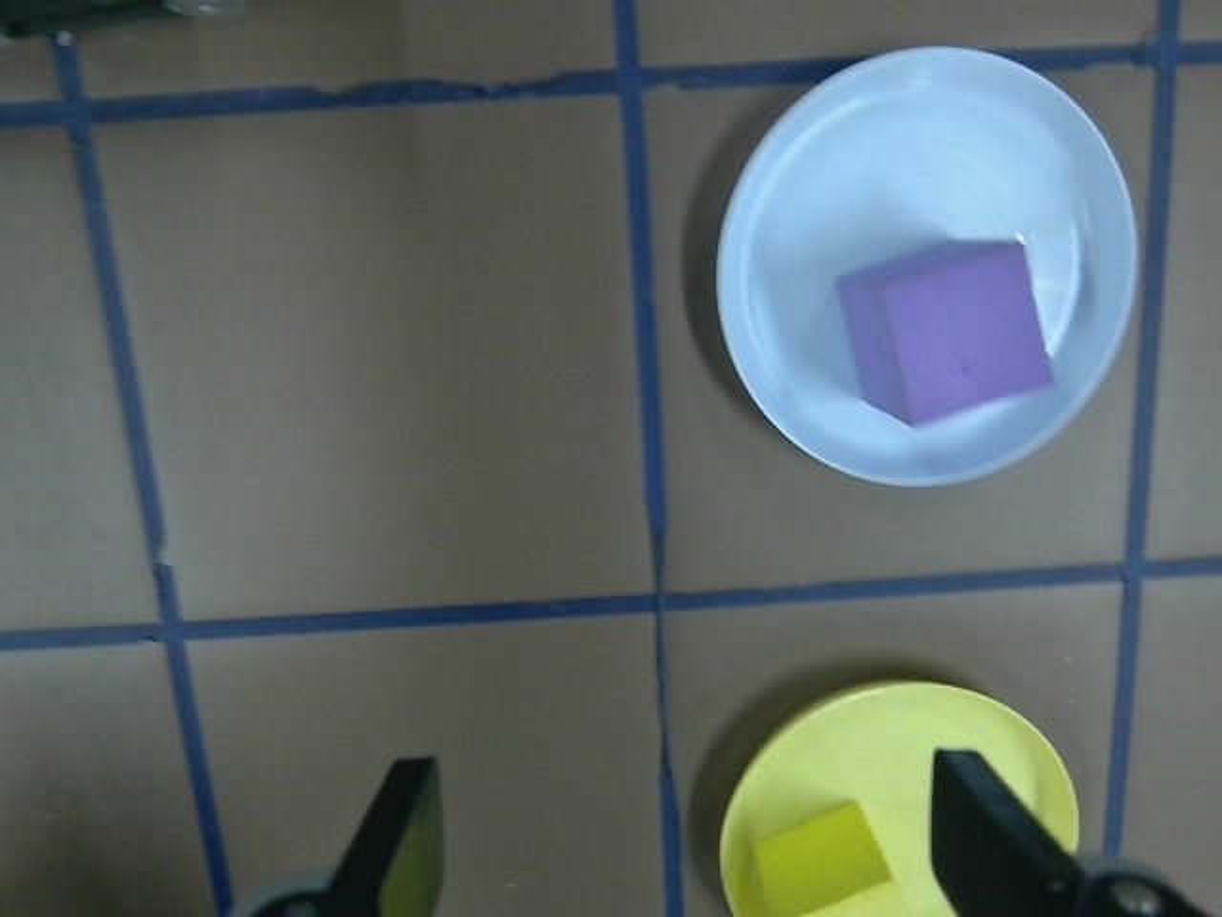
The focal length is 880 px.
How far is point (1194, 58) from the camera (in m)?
0.385
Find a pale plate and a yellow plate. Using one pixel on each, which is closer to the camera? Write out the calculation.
Pale plate: at (821, 211), depth: about 39.3 cm
Yellow plate: at (900, 765), depth: about 45.6 cm
Depths: 39.3 < 45.6
Closer to the camera: pale plate
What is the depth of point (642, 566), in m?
0.432
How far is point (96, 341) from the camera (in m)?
0.404
